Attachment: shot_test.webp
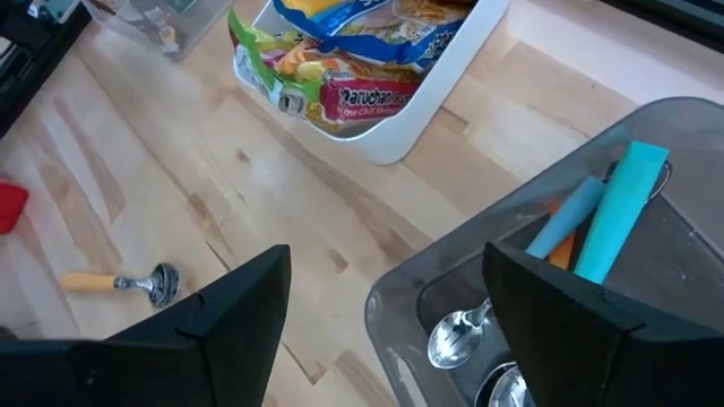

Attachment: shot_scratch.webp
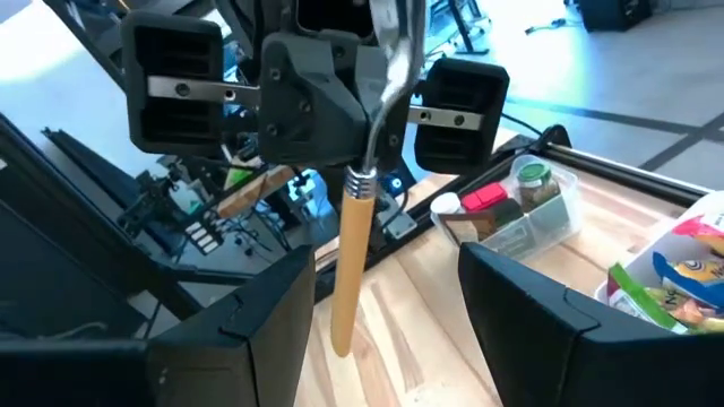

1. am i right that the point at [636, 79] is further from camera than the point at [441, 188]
Yep.
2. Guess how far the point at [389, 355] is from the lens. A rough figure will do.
539 millimetres.
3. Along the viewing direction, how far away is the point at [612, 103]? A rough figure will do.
2216 millimetres.
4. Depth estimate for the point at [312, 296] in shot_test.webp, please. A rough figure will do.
301 millimetres.
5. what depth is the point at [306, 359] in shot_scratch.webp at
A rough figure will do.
621 millimetres.
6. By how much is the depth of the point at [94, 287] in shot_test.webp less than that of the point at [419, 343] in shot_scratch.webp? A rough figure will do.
142 millimetres.
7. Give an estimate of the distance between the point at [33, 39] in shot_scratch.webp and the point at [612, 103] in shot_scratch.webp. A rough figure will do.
4915 millimetres.
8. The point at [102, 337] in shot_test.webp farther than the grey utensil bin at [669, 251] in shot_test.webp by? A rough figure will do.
156 millimetres.
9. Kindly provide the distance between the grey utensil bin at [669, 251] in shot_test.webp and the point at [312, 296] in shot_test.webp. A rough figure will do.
245 millimetres.
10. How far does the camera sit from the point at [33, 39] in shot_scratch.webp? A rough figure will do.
3489 millimetres.
